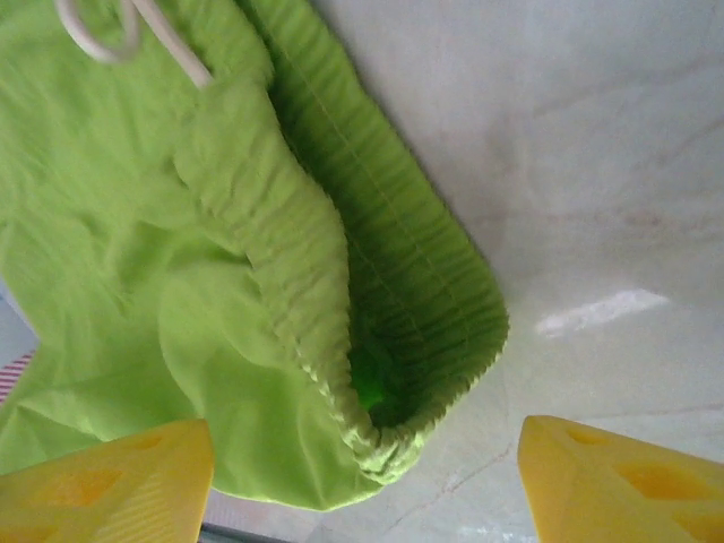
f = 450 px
To keep away from the elastic waistband located at (420, 339), should the gripper head left or head right?
A) right B) left
Answer: B) left
Which direction, right or left, gets the elastic waistband located at (420, 339) over to the white drawstring located at (131, 33)?
A) right B) left
Answer: B) left
Compared to the elastic waistband located at (420, 339), is the white drawstring located at (131, 33) down or up on screen?
A) down B) up
Answer: B) up
